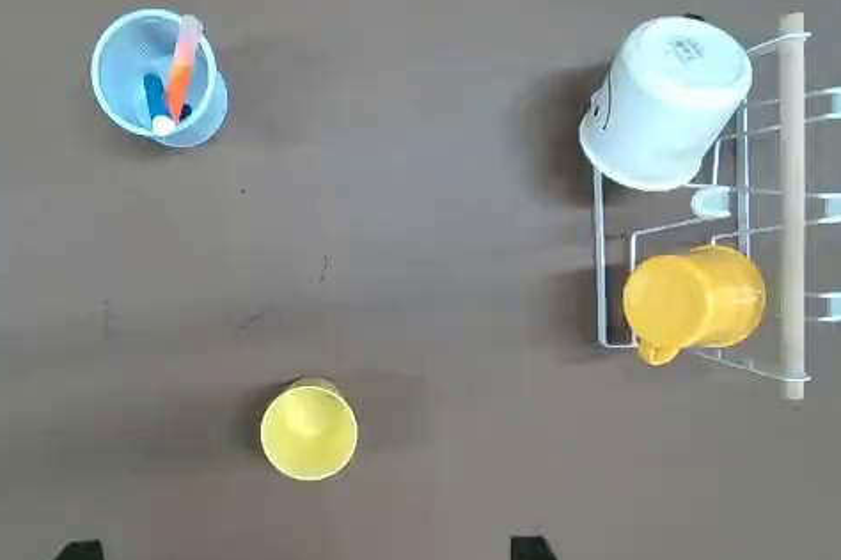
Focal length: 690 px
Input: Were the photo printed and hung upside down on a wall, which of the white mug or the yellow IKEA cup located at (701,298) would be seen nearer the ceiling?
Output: the yellow IKEA cup
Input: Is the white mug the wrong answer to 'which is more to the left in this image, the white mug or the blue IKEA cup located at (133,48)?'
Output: yes
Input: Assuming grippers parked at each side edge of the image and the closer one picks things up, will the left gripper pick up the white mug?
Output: no
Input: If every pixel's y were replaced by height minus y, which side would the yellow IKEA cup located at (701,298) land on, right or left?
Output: right
